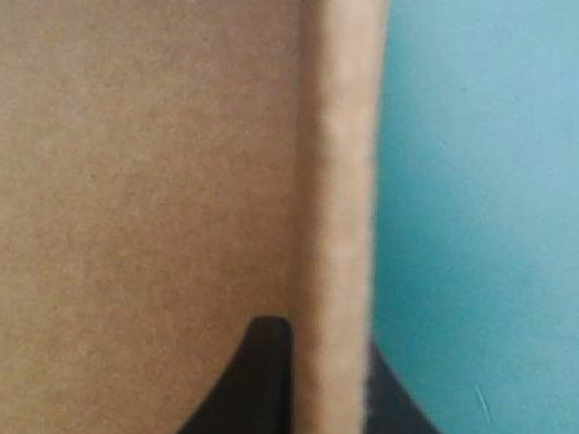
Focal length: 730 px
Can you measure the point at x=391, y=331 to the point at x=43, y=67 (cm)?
A string stretched from the point at x=391, y=331 to the point at x=43, y=67 would measure 13.0 cm.
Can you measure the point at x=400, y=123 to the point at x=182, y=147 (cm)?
A string stretched from the point at x=400, y=123 to the point at x=182, y=147 would measure 9.2 cm.
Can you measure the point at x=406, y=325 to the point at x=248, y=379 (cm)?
A string stretched from the point at x=406, y=325 to the point at x=248, y=379 would measure 13.6 cm.
